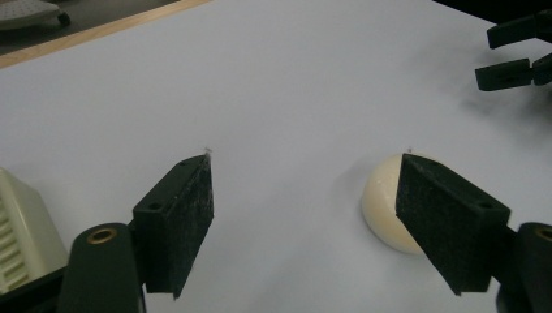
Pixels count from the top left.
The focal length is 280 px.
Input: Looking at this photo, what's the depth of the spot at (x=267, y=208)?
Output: 206 mm.
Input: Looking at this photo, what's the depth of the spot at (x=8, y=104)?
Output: 267 mm.
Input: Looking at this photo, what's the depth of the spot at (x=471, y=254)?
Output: 69 mm.
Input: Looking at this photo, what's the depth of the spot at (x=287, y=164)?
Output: 231 mm.
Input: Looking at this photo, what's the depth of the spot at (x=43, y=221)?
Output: 182 mm.
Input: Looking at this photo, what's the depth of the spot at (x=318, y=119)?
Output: 265 mm.
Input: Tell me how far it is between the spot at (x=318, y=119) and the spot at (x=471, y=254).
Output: 205 mm.
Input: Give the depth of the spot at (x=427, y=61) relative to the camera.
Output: 331 mm.
